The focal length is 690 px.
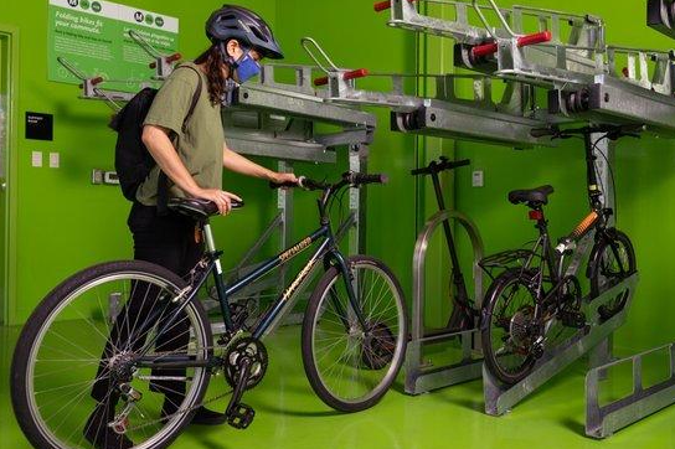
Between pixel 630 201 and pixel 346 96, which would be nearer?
pixel 346 96

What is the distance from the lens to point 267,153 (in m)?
4.39

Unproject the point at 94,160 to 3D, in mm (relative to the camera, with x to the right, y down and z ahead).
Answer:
(-1783, -470, 5115)

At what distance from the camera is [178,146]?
2.35 metres

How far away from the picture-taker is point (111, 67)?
5231 mm

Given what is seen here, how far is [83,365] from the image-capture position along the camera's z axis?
114 inches

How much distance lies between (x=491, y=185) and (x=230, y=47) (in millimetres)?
2516

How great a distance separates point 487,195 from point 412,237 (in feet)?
2.15

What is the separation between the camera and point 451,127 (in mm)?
3114

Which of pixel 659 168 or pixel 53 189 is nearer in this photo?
pixel 659 168

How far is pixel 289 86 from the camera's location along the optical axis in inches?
142

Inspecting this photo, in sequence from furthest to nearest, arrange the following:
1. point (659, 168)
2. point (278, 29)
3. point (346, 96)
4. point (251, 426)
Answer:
1. point (278, 29)
2. point (659, 168)
3. point (346, 96)
4. point (251, 426)

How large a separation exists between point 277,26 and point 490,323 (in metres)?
4.16

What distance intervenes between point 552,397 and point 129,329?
1.88 metres

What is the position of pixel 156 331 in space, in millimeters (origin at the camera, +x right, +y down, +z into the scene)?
(-566, 337, 2185)

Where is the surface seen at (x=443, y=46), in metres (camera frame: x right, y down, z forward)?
(0.71, -1.19, 4.60)

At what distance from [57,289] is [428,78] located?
127 inches

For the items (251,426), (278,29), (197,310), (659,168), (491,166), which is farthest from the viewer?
(278,29)

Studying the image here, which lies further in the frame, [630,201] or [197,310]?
[630,201]

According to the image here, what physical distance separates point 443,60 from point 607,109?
2.15 metres

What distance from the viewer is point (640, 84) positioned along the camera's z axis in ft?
9.52

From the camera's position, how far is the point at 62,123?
4947 millimetres

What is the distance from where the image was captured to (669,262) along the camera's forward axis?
12.2ft
